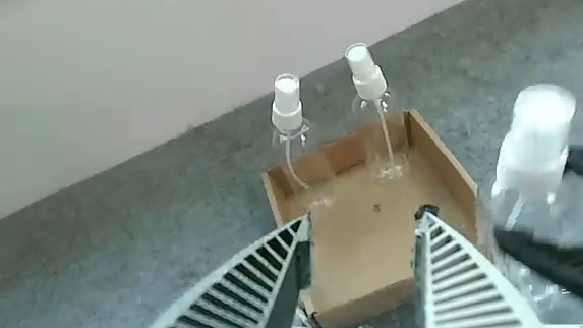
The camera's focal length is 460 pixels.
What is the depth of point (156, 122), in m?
0.530
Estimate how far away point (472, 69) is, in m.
0.479
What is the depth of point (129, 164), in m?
0.525
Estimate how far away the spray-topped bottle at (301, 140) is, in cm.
36.8
